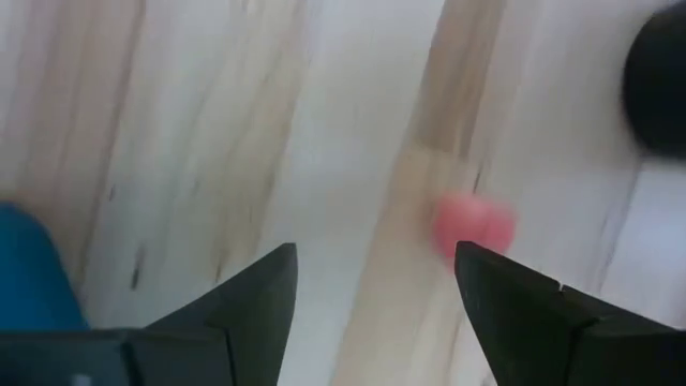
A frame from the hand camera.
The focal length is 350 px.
Is the black plant pot seen at (654, 91) left or right of the robot hand?
Answer: right
What's the approach distance from the fingertips to the black plant pot seen at (654, 91), in cm? Just the number.
Answer: 6.0
Would you say the end effector should go up or down, in its camera view, to point directly at the black plant pot seen at (654, 91)?
Answer: up
